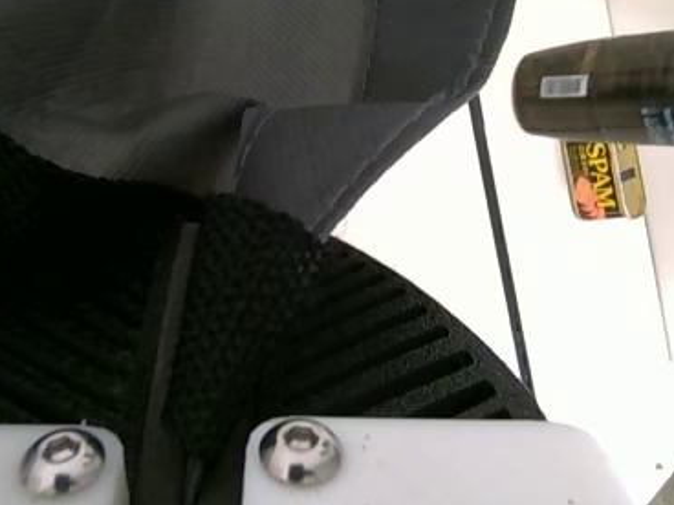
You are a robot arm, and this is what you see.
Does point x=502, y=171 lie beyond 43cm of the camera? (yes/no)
yes

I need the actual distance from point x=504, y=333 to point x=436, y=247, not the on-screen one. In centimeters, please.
10.9

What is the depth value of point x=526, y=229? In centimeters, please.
64.3

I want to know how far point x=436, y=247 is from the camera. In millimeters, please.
548

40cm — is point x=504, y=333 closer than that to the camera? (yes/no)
no

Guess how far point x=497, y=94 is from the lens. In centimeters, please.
61.9

